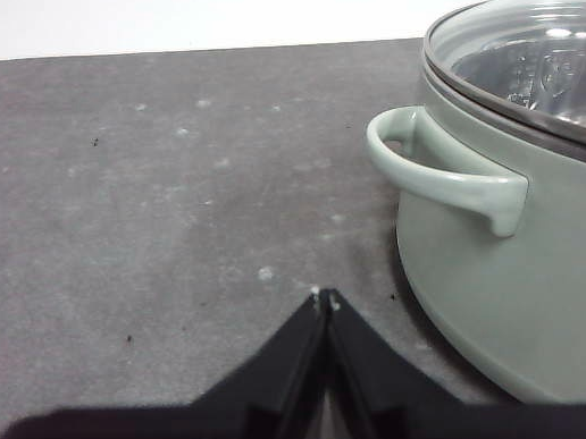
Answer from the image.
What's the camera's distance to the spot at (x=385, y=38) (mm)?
about 754 mm

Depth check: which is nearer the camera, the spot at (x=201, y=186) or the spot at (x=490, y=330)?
the spot at (x=490, y=330)

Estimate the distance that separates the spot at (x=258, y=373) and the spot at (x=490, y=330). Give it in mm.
about 128 mm

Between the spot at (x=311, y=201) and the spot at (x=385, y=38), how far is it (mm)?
about 463 mm

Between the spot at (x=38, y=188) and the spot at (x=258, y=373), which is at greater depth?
the spot at (x=38, y=188)

